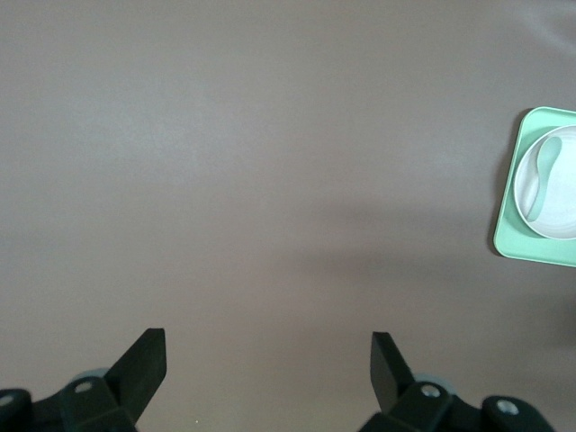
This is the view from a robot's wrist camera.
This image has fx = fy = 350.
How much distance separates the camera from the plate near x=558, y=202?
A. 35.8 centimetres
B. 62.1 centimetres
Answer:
B
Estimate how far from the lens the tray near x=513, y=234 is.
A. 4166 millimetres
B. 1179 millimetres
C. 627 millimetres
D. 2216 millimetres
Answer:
C
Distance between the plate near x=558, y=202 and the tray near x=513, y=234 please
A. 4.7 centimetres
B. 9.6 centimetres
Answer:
B
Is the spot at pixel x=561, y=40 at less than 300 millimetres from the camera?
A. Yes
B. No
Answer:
B
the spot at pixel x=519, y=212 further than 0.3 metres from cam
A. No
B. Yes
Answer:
B
